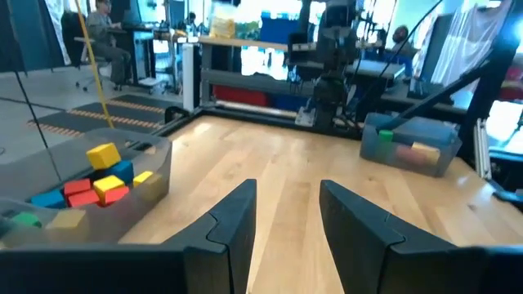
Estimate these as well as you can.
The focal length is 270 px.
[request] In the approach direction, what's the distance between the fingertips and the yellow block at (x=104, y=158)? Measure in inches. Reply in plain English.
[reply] Looking down the gripper's axis, the fingertips are behind the yellow block at (x=104, y=158) by 11.2in.
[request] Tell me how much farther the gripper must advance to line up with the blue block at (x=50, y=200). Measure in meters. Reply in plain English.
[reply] Ignoring sideways offset, the blue block at (x=50, y=200) is ahead of the fingertips along the tool axis by 0.193m.
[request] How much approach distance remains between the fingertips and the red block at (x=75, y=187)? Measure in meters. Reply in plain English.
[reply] Along the gripper's pointing direction, the red block at (x=75, y=187) lies ahead of the fingertips by 0.225m.
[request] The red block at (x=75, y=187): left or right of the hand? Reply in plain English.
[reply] Relative to the gripper, the red block at (x=75, y=187) is on the left.
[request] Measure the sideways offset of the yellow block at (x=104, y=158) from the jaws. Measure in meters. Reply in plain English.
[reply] Seen from the wrist camera, the yellow block at (x=104, y=158) is offset from the fingertips by 0.260m left.
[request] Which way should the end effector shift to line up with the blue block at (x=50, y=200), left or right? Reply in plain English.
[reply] With the gripper as reference, the blue block at (x=50, y=200) sits to the left.
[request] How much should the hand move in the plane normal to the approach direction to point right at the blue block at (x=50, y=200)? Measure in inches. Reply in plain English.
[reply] To line the gripper up with the blue block at (x=50, y=200) in its own frame, it should move 11.1in left and 4.7in down.
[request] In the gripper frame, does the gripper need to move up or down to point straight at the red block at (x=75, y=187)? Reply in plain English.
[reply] For pointing at the red block at (x=75, y=187), the required vertical shift in the end effector's frame is down.
